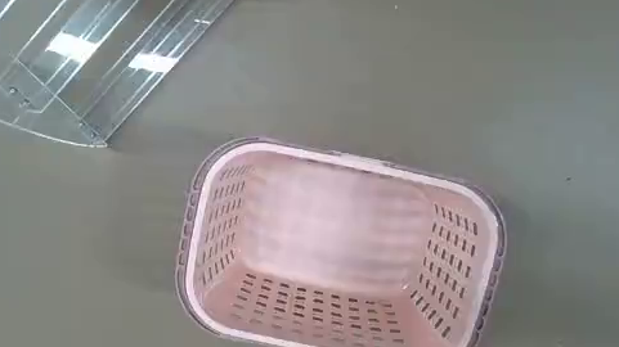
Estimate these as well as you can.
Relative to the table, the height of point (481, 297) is 7.0 inches.
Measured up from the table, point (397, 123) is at 0.0 inches.
